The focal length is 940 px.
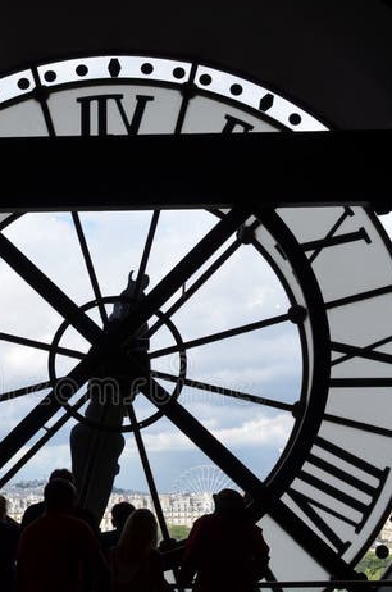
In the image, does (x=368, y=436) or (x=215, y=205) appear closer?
(x=215, y=205)

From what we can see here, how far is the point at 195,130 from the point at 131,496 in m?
1.61

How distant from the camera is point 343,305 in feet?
13.4

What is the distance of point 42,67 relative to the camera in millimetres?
4160

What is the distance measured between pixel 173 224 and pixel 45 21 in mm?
978

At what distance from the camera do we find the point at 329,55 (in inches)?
146

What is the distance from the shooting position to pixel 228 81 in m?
4.19

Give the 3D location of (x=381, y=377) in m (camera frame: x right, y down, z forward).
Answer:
(0.78, 0.35, 4.06)

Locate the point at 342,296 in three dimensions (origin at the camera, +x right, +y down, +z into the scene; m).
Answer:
(0.62, 0.01, 4.10)

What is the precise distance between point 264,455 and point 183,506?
0.40 m

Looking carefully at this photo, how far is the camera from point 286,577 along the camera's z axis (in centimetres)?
395

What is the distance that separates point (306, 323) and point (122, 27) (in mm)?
1467

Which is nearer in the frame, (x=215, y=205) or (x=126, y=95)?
(x=215, y=205)

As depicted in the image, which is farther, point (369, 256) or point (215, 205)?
point (369, 256)

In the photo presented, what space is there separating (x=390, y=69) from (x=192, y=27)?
899mm

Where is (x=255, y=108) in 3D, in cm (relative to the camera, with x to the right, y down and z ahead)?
(25, -80, 416)

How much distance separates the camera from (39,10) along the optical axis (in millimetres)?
3754

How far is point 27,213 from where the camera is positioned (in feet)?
12.3

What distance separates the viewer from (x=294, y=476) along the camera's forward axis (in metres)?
3.93

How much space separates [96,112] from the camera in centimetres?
417

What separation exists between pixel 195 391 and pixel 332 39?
1.44m
